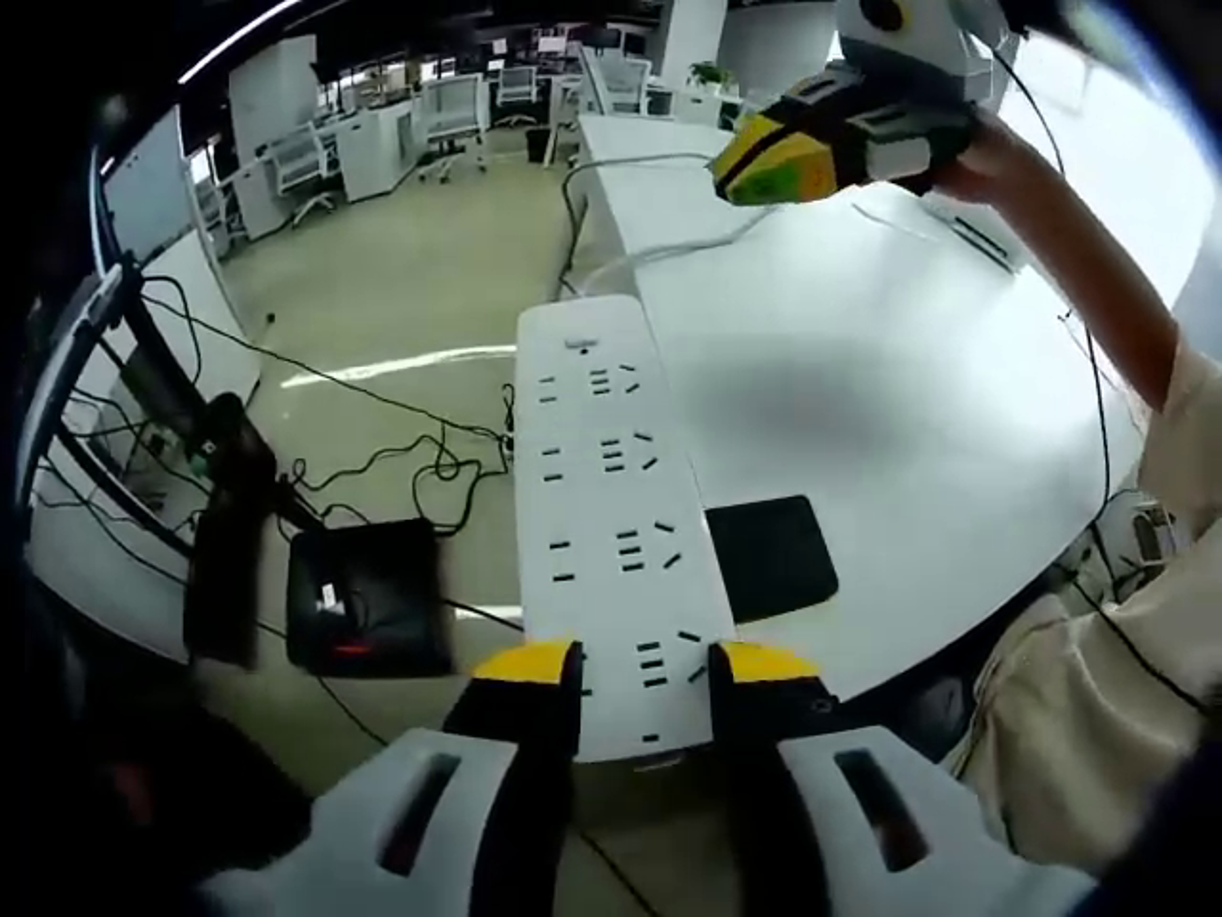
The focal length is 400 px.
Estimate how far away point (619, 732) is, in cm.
10.7
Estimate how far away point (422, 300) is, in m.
1.413
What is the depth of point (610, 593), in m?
0.135
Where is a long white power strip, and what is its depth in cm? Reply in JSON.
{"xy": [608, 478], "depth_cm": 16.0}
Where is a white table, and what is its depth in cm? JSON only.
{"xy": [898, 383], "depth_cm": 24.4}
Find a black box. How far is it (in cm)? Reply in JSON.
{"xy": [361, 595], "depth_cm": 70.8}
